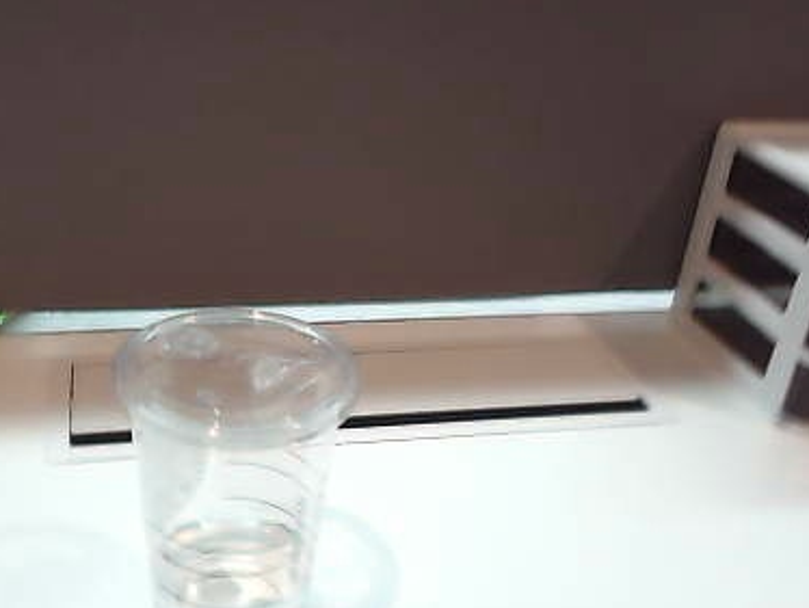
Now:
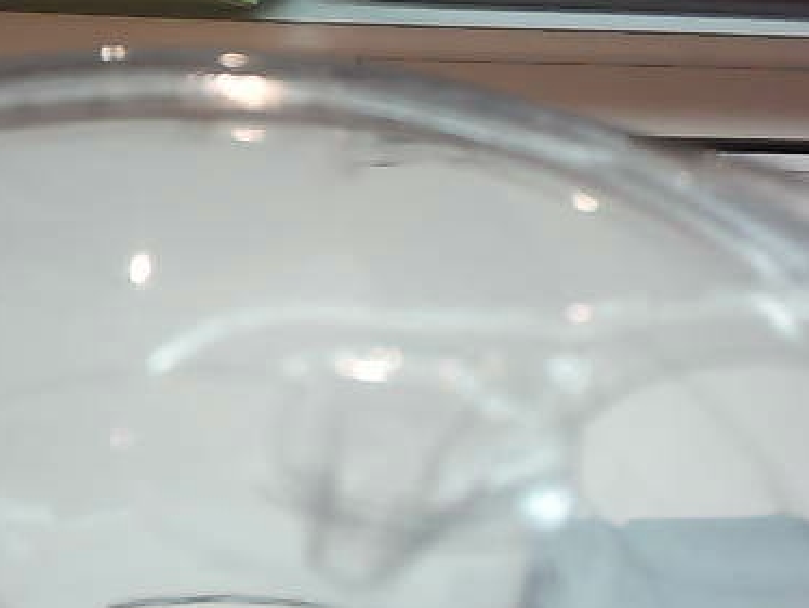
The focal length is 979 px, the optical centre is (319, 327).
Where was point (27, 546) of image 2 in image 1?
out of view
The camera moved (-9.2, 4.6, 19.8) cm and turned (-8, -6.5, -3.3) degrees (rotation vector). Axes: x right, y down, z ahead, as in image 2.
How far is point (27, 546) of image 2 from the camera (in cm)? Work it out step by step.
In image 1: out of view, so can't triangulate
Depth ≈ 23.9 cm
